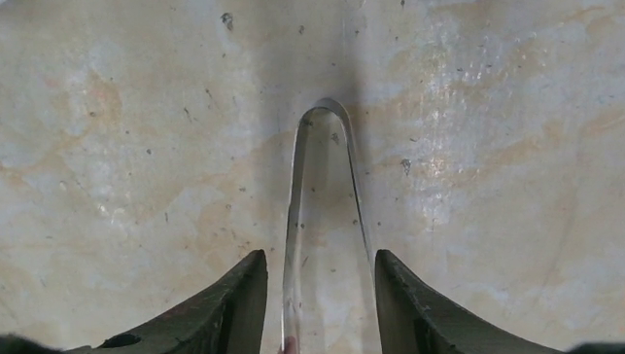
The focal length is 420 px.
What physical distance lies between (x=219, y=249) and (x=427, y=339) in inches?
4.97

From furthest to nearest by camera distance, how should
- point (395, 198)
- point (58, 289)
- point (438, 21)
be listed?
1. point (58, 289)
2. point (395, 198)
3. point (438, 21)

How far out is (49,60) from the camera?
0.519 ft

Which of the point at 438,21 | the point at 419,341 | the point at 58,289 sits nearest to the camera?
the point at 419,341

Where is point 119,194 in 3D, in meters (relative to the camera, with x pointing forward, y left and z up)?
(0.177, 0.080, -0.007)

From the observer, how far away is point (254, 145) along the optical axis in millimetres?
166

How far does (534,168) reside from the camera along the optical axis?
0.538 feet

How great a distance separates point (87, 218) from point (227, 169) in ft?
0.216

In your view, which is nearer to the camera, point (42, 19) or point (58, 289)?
point (42, 19)

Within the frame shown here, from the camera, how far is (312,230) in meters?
0.179

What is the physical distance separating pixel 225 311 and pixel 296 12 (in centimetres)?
10.5

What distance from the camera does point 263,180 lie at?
17.2cm

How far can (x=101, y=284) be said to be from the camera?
0.194 meters

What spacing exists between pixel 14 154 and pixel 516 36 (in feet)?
0.646

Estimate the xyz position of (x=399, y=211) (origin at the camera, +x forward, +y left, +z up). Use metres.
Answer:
(0.174, -0.036, -0.015)

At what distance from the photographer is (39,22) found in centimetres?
15.4

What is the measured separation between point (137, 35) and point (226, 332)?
0.116m

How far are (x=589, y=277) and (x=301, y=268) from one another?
0.428 ft

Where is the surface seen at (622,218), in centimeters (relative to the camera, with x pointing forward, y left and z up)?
(17.0, -13.2, -1.7)

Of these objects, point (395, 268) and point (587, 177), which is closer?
point (395, 268)

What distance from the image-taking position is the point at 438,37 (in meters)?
0.149

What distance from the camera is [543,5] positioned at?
0.469ft

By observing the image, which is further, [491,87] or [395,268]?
[491,87]
